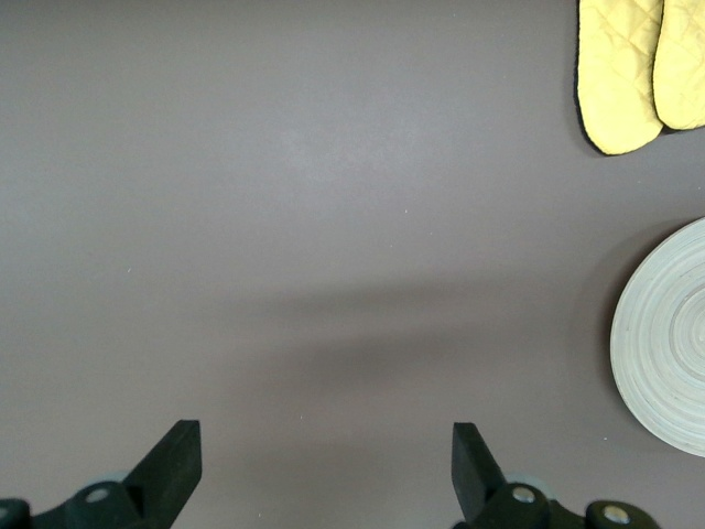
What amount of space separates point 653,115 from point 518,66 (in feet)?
0.527

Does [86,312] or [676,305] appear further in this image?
[86,312]

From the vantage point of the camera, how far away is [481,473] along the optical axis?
0.116 meters

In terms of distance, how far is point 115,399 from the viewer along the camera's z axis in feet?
1.776

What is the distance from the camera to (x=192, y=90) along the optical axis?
487mm

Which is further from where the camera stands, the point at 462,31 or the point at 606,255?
the point at 606,255

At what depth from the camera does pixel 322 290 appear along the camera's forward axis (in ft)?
1.697

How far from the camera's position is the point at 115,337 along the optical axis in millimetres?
530

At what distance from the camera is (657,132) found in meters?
0.474

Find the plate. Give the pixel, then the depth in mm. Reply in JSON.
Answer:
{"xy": [672, 343], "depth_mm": 502}

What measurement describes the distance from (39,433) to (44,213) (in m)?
0.286

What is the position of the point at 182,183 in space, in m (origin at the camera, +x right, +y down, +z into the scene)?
(-0.205, -0.101, 0.502)

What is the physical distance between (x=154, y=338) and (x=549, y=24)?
0.592 m

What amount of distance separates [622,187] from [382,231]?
286mm

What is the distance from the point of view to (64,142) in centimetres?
49.8

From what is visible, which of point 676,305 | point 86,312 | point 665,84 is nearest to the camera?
point 665,84

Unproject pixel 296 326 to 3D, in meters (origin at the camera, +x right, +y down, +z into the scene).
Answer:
(-0.072, 0.070, 0.523)

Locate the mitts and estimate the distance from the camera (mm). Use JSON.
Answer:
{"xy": [622, 66], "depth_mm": 471}

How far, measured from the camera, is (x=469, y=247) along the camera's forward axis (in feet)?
1.666
